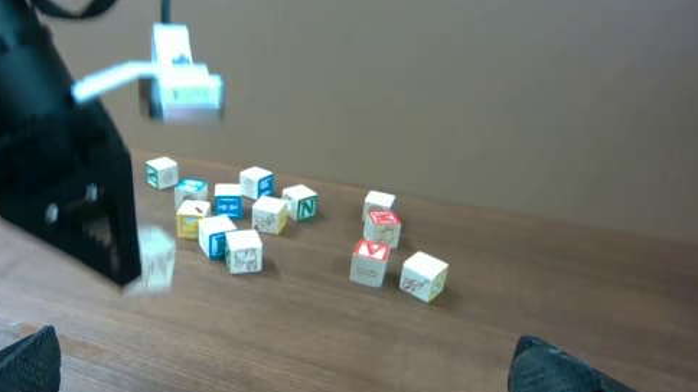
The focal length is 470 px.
Question: Tap the blue-marked cube near (255, 179) on its side farthest from the cream cube near (423, 280). Does it scoot right or left as the camera sees it?
Answer: Right.

Question: A scanner reads this picture one horizontal line at a time, beginning with the top line. Which of the blue-marked cube near (255, 179) or the cream cube near (423, 280) does it reach first?
Answer: The blue-marked cube.

Question: To push the blue-marked cube near (255, 179) closer to the cream cube near (423, 280), which way in the camera image should the gripper shove it, left or right?
Answer: Right.

Question: Compared with the blue-marked cube near (255, 179), does the cream cube near (423, 280) have more room between it and the photo's top edge?
Answer: Yes.

